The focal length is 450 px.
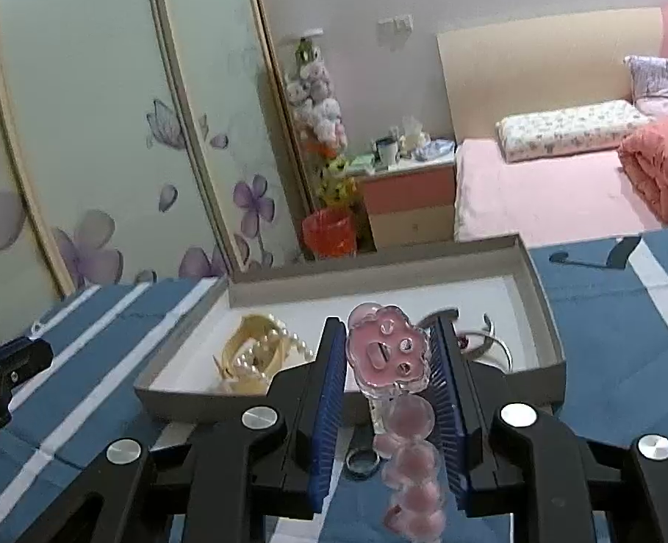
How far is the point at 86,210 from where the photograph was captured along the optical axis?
3.777ft

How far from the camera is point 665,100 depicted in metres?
1.536

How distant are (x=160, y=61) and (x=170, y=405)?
1500 millimetres

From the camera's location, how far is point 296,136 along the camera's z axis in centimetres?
230.4

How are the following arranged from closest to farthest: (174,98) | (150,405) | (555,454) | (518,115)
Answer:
(555,454), (150,405), (174,98), (518,115)

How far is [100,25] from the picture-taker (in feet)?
3.784

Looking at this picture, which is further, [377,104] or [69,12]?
[377,104]

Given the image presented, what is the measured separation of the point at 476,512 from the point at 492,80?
2.187 m

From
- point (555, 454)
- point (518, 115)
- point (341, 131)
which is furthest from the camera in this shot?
point (341, 131)

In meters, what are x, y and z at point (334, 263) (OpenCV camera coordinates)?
(0.001, -0.008, 0.476)

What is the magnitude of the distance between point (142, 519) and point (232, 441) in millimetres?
23

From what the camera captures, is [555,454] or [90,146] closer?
[555,454]

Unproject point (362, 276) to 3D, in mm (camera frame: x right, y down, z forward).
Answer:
(29, 5, 467)

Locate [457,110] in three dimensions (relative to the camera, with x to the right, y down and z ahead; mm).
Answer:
(587, -769, 2027)

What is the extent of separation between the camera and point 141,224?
136.8 cm

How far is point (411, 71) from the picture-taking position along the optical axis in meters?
2.067

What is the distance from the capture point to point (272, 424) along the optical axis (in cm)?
8.2

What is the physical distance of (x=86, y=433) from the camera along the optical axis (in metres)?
0.349

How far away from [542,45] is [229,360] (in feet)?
6.803

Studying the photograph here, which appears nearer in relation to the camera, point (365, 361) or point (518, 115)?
point (365, 361)

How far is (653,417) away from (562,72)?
2060mm

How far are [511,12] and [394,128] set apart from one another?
84.6cm

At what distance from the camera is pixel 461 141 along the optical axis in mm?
2077
